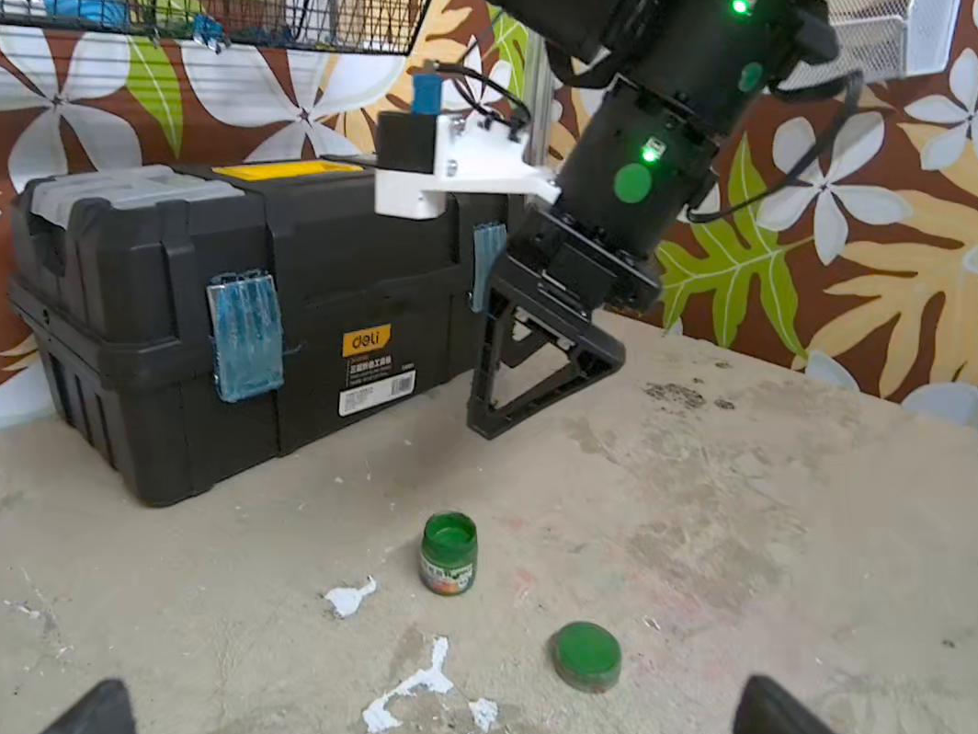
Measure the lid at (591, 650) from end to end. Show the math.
True size ~ 3.4 cm
Opposite edges: (563, 679), (610, 632)
Size in pixels = sqrt((610 - 563)**2 + (679 - 632)**2) = 66 px
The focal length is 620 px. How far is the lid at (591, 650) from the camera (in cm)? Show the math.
Distance = focal length * true size / size in pixels = 620 * 3.4 / 66 = 31.9 cm
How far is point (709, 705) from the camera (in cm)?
30.3
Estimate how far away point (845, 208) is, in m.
0.671
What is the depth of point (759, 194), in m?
0.726
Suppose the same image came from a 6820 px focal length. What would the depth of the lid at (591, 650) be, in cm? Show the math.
Distance = focal length * true size / size in pixels = 6820 * 3.4 / 66 = 351.3 cm
